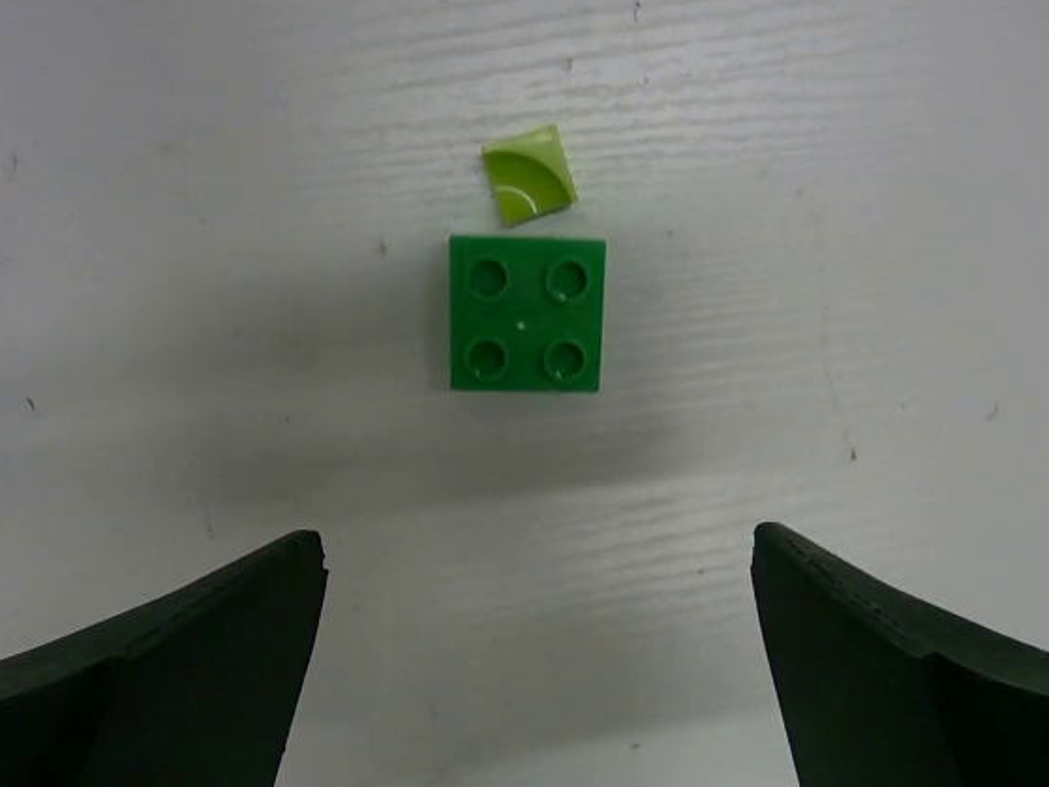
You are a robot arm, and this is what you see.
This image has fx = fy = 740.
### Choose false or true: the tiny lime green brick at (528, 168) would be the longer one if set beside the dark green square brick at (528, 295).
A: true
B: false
B

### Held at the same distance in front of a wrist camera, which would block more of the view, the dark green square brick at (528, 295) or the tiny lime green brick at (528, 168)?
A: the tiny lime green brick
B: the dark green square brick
B

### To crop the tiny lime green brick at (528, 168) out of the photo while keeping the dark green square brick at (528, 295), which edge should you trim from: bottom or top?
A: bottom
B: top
B

